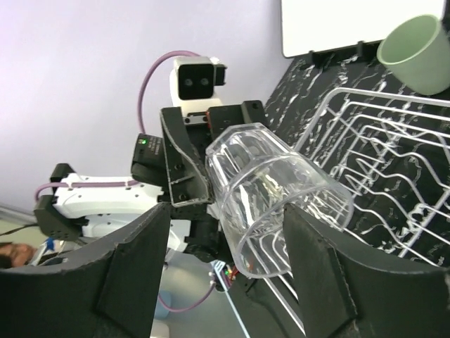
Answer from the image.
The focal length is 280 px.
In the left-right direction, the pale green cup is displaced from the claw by eleven inches right.
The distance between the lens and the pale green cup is fourteen inches.
